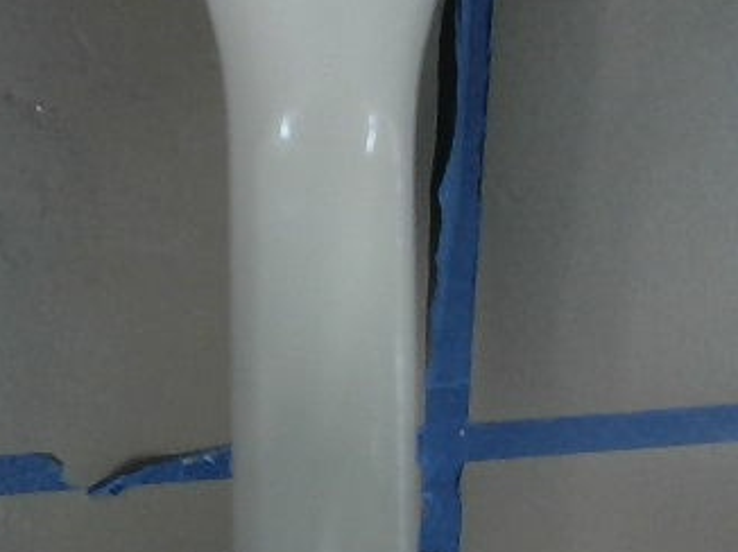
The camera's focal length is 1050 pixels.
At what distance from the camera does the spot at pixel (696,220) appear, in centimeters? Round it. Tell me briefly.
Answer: The camera is separated from the spot at pixel (696,220) by 22 cm.
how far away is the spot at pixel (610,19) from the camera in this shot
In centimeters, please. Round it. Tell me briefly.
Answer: The distance from the camera to the spot at pixel (610,19) is 20 cm.
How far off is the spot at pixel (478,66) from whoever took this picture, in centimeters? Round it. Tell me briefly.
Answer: The depth of the spot at pixel (478,66) is 20 cm.
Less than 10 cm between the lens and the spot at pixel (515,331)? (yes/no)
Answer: No
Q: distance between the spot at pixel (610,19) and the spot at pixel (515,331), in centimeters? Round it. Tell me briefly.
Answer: The spot at pixel (610,19) and the spot at pixel (515,331) are 7 cm apart.
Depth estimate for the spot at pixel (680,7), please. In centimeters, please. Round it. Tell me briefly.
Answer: The distance from the camera to the spot at pixel (680,7) is 21 cm.
